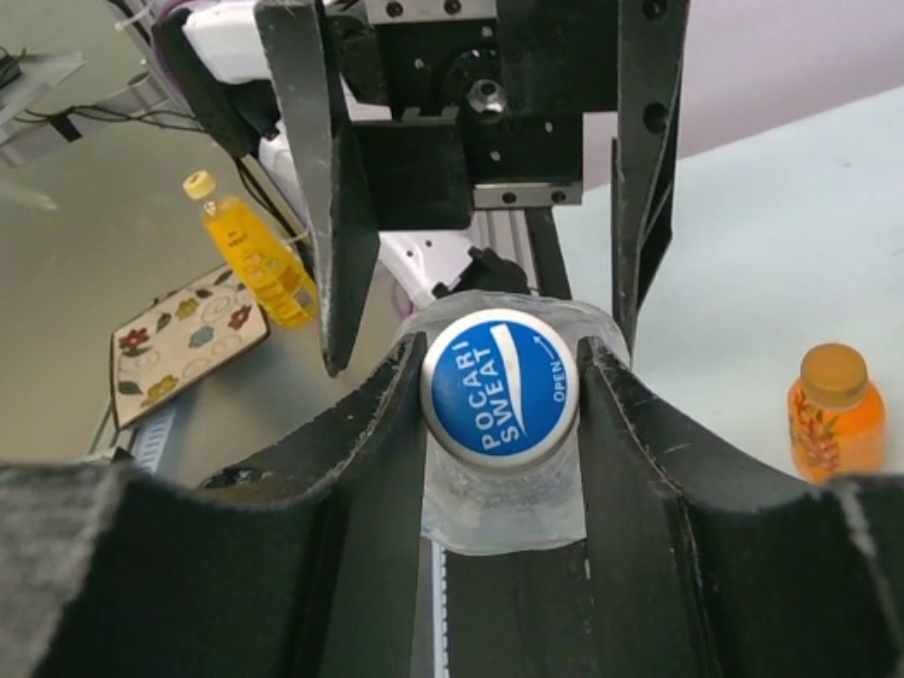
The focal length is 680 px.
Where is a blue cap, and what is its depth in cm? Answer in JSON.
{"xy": [497, 383], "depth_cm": 12.1}
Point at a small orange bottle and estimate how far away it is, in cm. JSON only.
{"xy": [835, 406], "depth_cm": 43.6}
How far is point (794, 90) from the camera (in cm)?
84.2
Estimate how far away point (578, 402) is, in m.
0.13
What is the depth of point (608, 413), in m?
0.10
